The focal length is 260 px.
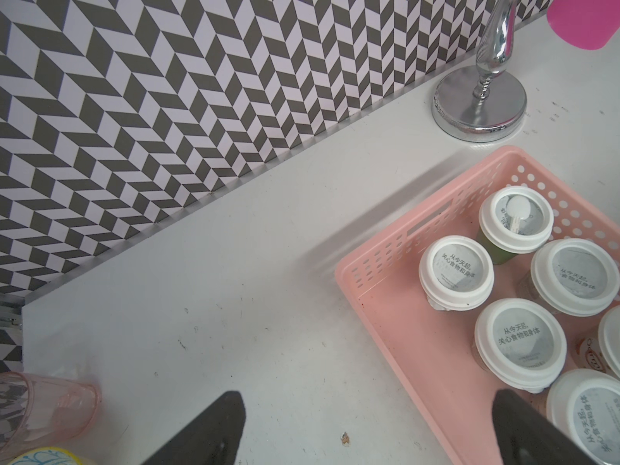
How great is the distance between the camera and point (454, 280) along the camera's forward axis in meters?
0.236

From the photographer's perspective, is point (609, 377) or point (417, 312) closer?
point (609, 377)

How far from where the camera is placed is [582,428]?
0.165 metres

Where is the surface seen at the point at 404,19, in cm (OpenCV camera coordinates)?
(14.9, -31.1, 40.2)

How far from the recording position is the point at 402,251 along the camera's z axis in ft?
0.995

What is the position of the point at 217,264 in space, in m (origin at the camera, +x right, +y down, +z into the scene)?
(-0.128, 0.045, 0.398)

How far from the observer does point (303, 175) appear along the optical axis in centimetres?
43.2

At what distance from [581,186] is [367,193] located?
302mm

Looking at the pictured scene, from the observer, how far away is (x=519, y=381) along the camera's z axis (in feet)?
0.613

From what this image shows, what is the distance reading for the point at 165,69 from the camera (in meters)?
0.339

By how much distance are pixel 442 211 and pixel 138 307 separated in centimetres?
42.6

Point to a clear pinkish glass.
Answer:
(29, 411)

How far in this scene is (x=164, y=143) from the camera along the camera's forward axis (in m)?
0.397

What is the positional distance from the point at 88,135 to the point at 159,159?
0.231 ft

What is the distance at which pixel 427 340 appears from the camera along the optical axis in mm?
281

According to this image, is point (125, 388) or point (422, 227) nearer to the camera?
point (422, 227)

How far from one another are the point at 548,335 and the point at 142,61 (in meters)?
0.485
